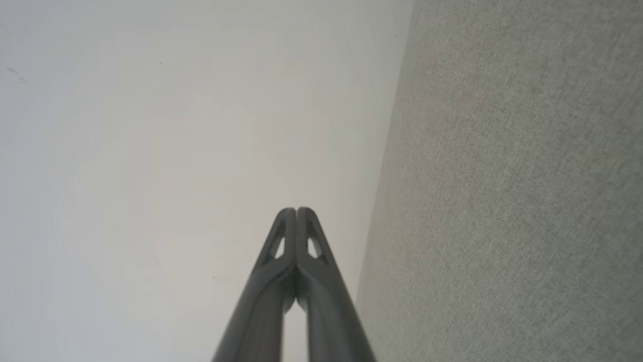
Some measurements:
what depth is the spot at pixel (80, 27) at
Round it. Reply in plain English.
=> Roughly 49 centimetres.
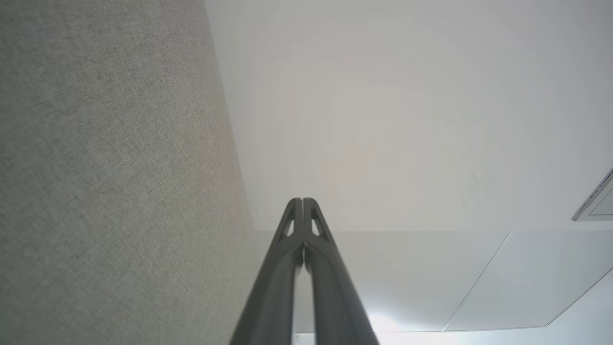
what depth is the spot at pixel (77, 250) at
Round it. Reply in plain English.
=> Roughly 13 centimetres.
